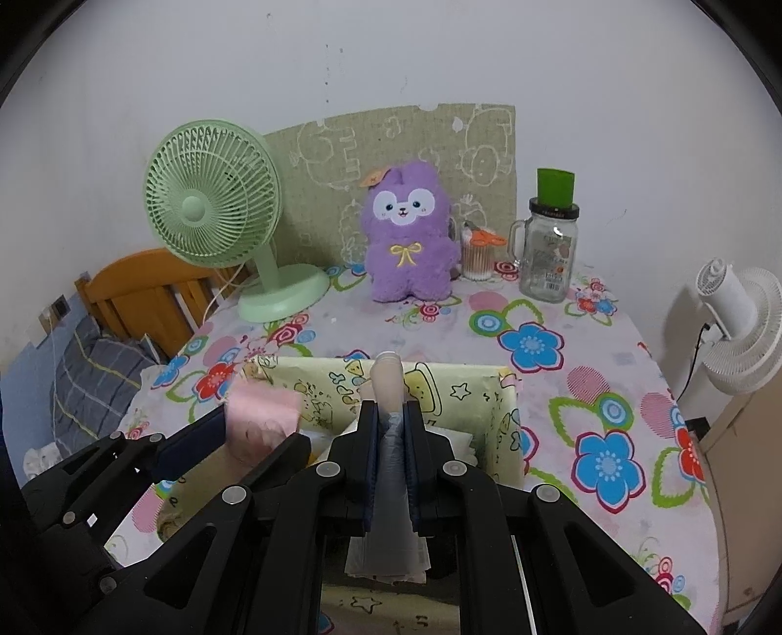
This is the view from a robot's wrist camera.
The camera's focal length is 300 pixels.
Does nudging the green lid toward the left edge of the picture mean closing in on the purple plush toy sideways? yes
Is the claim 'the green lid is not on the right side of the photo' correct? no
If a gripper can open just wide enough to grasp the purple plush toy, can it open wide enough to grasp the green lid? yes
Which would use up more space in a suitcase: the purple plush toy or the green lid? the purple plush toy
